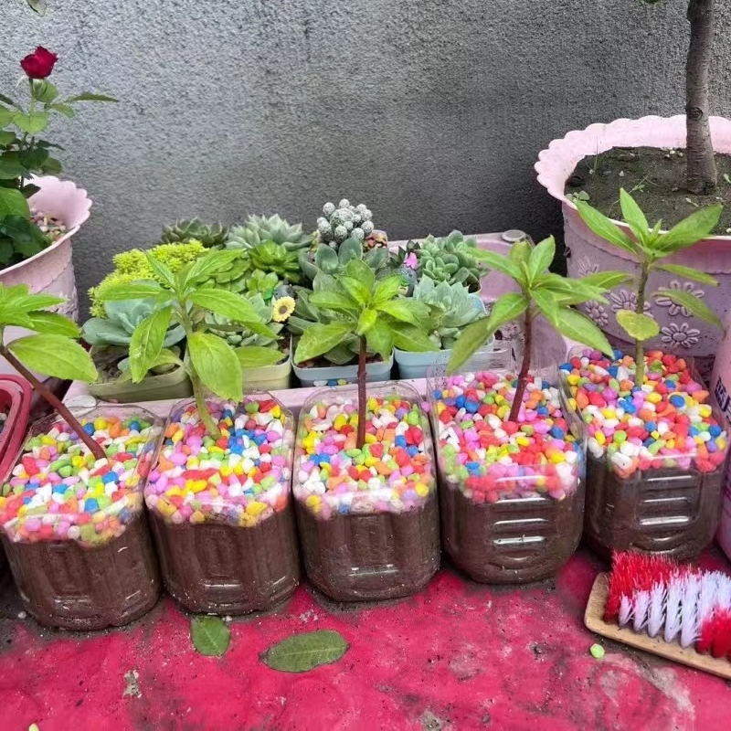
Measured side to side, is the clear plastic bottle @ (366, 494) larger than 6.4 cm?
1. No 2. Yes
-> 2
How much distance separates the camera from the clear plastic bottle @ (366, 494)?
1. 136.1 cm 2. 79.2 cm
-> 2
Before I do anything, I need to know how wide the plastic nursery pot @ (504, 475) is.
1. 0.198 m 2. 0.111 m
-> 2
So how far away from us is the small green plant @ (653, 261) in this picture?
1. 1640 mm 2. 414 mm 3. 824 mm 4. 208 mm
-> 3
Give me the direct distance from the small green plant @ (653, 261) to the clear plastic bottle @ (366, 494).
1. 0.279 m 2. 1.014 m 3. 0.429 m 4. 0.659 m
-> 1
